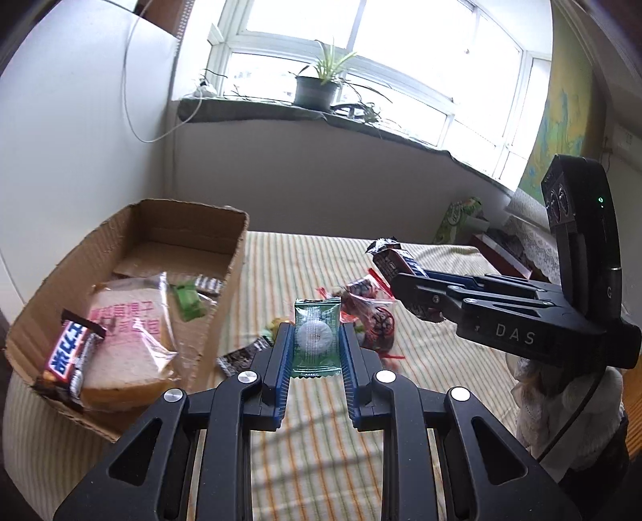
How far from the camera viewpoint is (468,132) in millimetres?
1511

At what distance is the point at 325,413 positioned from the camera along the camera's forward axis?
173mm

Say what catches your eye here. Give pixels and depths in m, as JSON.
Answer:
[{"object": "green sachet", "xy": [316, 336], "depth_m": 0.110}, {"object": "small green packet", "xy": [186, 302], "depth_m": 0.219}]

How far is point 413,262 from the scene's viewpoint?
182mm

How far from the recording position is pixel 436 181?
867mm

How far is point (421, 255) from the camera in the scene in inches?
17.25

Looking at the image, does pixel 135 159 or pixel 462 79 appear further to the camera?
pixel 462 79

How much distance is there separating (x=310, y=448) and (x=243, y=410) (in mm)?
123

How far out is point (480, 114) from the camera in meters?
1.40

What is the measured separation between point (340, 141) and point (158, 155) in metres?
0.55

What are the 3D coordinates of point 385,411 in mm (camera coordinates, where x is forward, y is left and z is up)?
(64, -21, -45)

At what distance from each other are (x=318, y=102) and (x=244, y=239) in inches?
26.29

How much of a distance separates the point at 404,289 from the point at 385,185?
759 millimetres

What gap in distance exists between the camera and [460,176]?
0.87 m

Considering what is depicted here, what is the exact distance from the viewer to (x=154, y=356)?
134 millimetres

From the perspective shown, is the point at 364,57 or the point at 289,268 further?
the point at 364,57

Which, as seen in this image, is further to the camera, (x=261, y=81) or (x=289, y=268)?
(x=261, y=81)

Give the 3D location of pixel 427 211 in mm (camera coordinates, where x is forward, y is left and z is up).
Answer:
(951, -472, 234)
